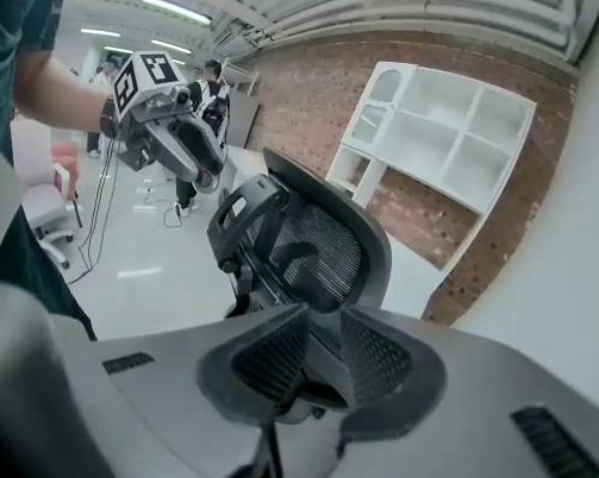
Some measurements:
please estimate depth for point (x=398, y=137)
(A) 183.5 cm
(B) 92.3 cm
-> B
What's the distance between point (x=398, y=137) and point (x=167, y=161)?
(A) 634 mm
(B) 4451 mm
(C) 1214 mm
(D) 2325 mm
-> C
